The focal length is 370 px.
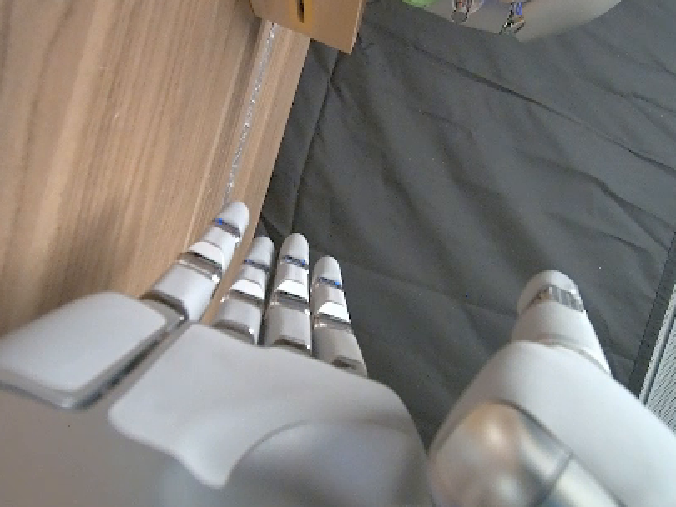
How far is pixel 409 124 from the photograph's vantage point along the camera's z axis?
68.6cm

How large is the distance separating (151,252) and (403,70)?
0.58 meters

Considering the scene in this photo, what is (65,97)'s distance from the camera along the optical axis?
0.14 meters

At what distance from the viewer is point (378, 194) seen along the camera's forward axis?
68.4 cm

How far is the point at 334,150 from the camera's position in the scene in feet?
2.21

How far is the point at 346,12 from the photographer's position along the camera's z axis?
271mm

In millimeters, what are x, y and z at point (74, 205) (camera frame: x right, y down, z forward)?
(-117, -19, 163)

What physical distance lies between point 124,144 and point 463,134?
24.82 inches

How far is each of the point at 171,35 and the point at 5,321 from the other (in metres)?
0.15

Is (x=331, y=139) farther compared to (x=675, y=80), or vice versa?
(x=675, y=80)

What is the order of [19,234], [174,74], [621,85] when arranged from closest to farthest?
1. [19,234]
2. [174,74]
3. [621,85]

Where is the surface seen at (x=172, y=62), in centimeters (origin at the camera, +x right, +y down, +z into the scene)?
(-9.4, -10.1, 21.2)

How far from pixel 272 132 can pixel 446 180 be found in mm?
333

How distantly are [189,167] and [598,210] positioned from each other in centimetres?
75.9

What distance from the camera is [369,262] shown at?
68.5cm

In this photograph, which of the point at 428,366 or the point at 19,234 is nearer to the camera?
the point at 19,234

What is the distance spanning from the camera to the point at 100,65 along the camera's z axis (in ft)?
0.51

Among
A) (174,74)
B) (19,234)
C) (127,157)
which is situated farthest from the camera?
(174,74)

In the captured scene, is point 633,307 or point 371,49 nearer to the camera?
point 371,49

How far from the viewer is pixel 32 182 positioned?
136 millimetres

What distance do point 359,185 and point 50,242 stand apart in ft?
1.84

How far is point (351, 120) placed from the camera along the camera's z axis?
0.68m

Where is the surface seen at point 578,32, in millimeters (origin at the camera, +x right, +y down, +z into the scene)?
(452, -384, 711)
